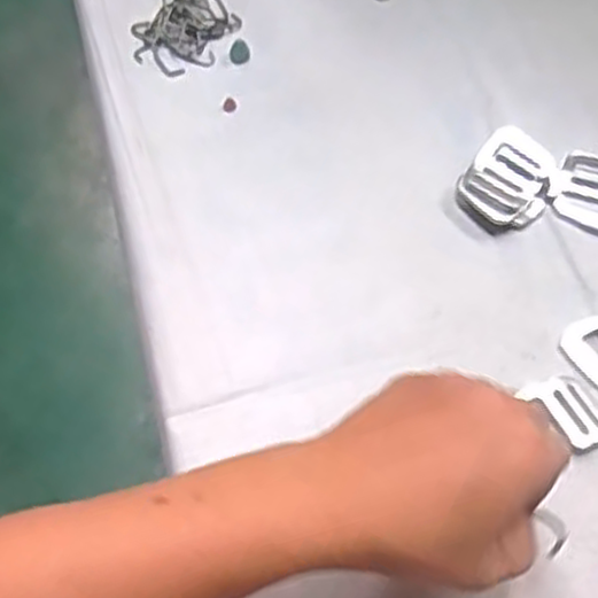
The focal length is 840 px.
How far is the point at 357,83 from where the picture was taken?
1.807ft

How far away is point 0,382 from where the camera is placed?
4.425ft

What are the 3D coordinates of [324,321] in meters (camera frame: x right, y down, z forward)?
(0.013, 0.013, 0.459)

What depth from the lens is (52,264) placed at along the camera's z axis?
1.468 metres

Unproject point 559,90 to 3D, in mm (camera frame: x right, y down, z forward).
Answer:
(158, -127, 538)

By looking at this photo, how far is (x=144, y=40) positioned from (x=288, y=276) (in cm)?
21.1

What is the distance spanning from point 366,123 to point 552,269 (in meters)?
0.145

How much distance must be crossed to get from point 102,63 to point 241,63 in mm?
93

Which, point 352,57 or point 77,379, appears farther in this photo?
point 77,379

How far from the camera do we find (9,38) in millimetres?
1910

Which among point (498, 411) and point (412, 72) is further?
point (412, 72)

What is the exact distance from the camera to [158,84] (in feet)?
1.811

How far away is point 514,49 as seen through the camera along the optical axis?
0.560m

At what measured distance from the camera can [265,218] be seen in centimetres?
49.6

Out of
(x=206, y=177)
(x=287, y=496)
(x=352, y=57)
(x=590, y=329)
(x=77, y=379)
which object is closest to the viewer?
(x=287, y=496)

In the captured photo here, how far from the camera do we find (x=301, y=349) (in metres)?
0.451

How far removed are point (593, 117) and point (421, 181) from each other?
11.4 centimetres

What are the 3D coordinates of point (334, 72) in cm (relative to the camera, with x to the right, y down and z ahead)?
(2.2, -14.6, 55.5)

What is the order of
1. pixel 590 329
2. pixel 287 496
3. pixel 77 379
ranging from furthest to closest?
pixel 77 379 → pixel 590 329 → pixel 287 496

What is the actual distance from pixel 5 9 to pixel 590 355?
1.847 m

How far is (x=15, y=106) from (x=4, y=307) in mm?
603

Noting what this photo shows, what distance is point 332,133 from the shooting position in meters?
0.528

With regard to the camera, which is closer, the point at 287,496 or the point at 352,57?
the point at 287,496
